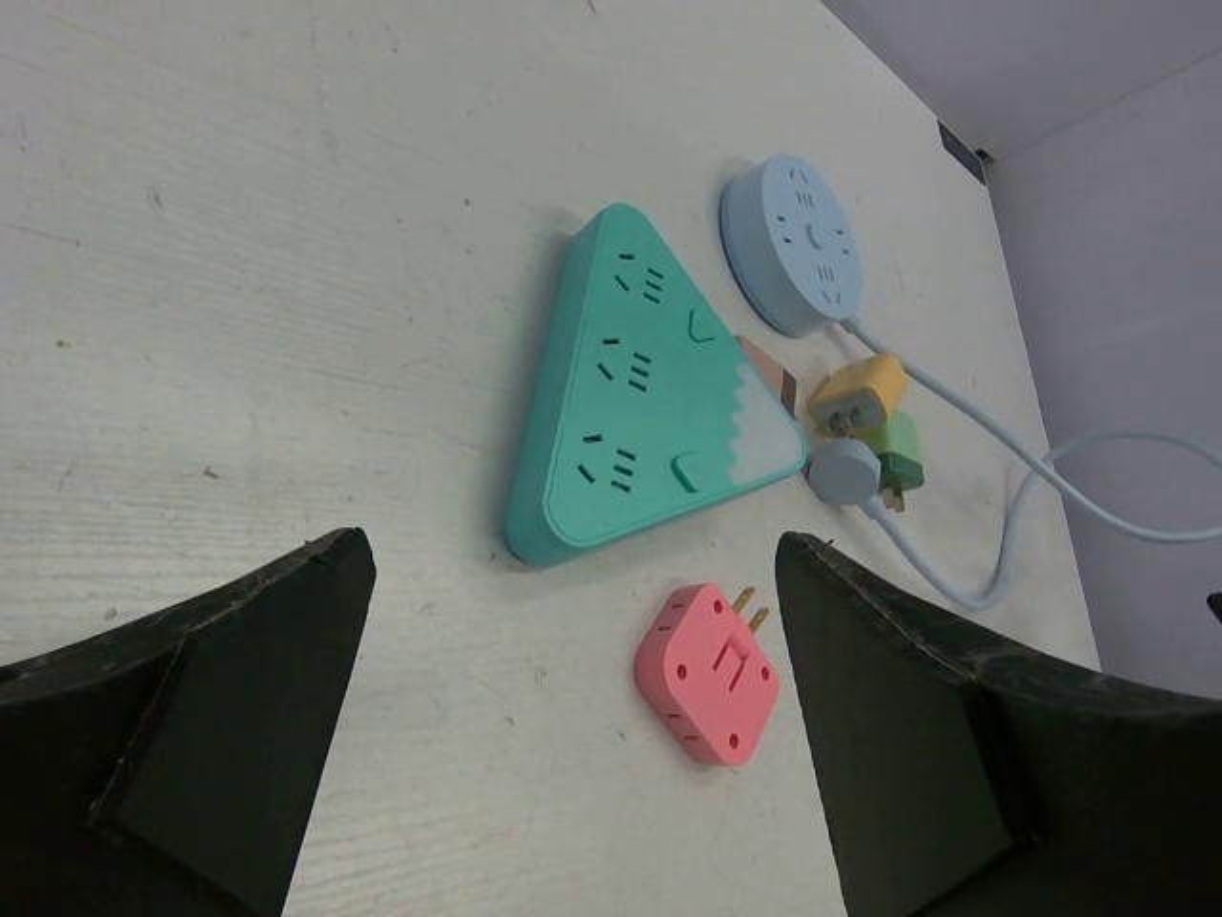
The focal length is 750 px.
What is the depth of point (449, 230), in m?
0.28
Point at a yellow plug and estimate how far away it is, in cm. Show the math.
Location: (863, 392)
Opposite edges: (811, 415), (906, 380)
Size in pixels = √((906 - 811)² + (415 - 380)²) = 101 px
Actual size ≈ 5.6 cm
Distance = focal length × actual size / size in pixels = 750 × 5.6 / 101 = 41.6 cm
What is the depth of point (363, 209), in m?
0.26
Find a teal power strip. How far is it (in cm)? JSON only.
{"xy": [655, 425], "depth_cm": 28.0}
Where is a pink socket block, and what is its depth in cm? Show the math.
Location: (707, 677)
Opposite edges: (658, 613), (758, 740)
Size in pixels = √((758 - 658)² + (740 - 613)²) = 162 px
Actual size ≈ 6.7 cm
Distance = focal length × actual size / size in pixels = 750 × 6.7 / 162 = 31.0 cm
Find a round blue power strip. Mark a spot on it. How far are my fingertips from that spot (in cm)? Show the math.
Where the fingertips would meet: at (569, 550), depth ≈ 14.9 cm
Round blue power strip: at (787, 237), depth ≈ 40.1 cm
Forward = object depth - fingertip depth = 40.1 - 14.9 = 25.2 cm
Right of the fingertips ≈ 10.8 cm
Down from the fingertips ≈ -13.9 cm
Straight-line distance = √(forward² + right² + down²) = √(25.2² + 10.8² + (-13.9)²) = 30.7 cm
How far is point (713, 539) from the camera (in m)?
0.35
